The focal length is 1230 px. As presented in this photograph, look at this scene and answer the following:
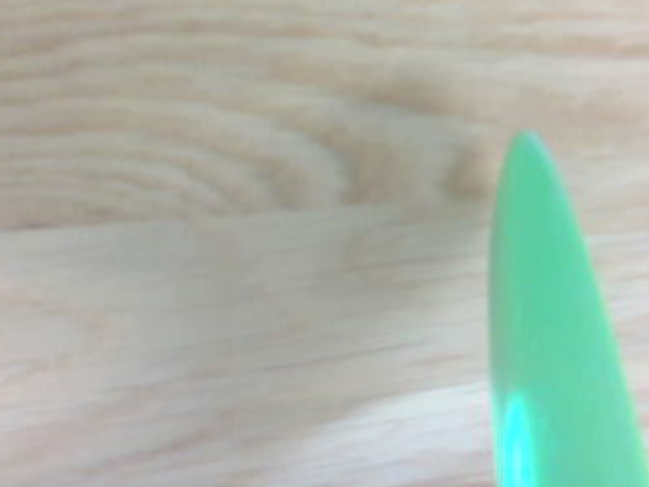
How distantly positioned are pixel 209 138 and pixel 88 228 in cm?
2.7

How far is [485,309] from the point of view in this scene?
221mm

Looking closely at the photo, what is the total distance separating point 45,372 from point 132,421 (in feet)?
0.06

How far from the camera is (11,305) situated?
0.733 ft

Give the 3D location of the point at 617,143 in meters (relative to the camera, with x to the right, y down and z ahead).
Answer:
(0.053, -0.018, 0.221)

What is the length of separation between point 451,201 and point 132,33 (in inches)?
2.61

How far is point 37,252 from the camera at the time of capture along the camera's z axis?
0.22m

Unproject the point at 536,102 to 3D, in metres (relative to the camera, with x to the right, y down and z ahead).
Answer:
(0.039, -0.026, 0.222)

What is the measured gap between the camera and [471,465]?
0.720 ft

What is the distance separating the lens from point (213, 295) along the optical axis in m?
0.22

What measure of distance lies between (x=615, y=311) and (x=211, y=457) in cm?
7.6

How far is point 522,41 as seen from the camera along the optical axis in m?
0.22

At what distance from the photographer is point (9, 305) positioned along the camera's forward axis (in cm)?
22.4

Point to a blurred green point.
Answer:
(562,437)

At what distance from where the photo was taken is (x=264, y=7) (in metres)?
0.23
